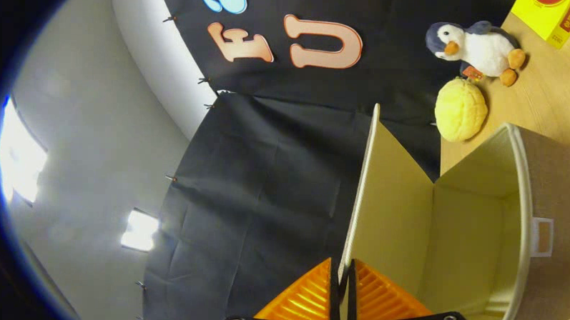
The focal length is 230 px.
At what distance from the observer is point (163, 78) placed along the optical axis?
5.800 ft

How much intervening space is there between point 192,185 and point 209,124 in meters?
0.397

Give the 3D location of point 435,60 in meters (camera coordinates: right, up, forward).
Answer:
(0.496, 0.411, 0.621)

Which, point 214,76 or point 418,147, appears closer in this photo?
point 418,147

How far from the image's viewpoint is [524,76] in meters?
0.247

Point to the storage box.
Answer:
[556, 211]

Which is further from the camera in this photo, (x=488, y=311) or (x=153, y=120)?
(x=153, y=120)

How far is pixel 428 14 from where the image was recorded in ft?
1.528

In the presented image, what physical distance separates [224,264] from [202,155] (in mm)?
637

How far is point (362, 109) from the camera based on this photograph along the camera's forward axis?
1061mm

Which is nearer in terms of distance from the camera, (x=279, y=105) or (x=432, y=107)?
(x=432, y=107)

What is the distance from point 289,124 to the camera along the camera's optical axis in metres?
1.161

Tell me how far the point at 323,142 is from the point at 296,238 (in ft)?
1.687

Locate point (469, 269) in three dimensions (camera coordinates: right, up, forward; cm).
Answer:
(25.8, -19.1, 22.8)

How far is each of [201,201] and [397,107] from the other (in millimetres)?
1058

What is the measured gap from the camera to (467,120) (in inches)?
15.87

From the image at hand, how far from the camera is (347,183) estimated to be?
97.9 centimetres

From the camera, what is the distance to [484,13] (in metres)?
0.344
